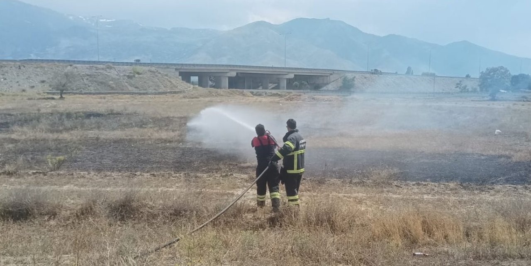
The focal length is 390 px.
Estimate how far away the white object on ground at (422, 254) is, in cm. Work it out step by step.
Endpoints: (412, 254), (429, 254)
Real size ≈ 24.4 cm
Size in the image = 429 − 412 = 17 px
Distance = focal length × real size ÷ size in the image = 390 × 24.4 ÷ 17 = 559.8 cm
